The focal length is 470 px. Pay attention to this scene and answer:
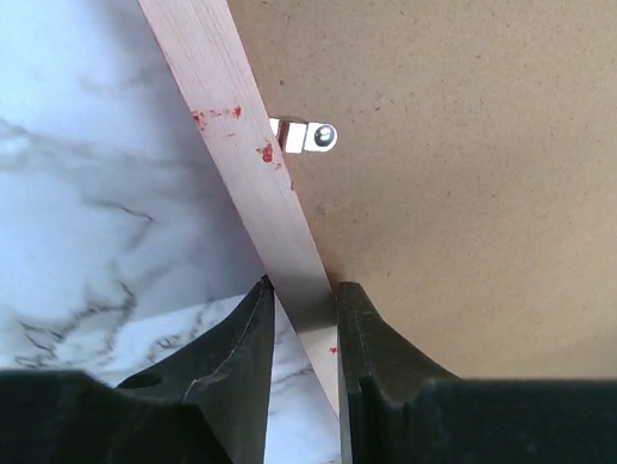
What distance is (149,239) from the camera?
13.3 cm

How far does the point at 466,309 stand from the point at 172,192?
127 millimetres

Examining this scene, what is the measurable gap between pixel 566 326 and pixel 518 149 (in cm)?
11.9

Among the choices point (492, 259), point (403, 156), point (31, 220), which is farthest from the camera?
point (492, 259)

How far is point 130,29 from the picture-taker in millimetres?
104

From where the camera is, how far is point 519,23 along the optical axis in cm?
13.0

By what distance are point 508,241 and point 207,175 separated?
11.6cm

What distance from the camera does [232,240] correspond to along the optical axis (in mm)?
143

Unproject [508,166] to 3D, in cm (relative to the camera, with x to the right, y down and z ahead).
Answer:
(6.8, -2.2, 15.6)

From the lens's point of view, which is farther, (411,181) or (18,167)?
(411,181)

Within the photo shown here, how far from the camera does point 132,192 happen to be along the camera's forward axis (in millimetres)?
124

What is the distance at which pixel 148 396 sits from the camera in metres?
0.06

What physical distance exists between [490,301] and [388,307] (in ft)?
0.17

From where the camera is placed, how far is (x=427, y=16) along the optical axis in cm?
12.1

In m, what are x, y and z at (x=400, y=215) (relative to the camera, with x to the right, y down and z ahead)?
(0.030, -0.005, 0.152)

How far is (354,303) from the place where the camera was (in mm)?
122

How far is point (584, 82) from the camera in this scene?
0.488 feet

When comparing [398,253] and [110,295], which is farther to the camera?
[398,253]

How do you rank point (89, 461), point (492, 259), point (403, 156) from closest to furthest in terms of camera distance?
point (89, 461) → point (403, 156) → point (492, 259)

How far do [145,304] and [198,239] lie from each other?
0.03 meters

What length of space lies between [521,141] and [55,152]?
0.14m

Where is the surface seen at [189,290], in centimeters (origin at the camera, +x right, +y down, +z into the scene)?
(-3.7, 1.8, 14.7)

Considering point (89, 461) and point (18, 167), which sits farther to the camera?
point (18, 167)
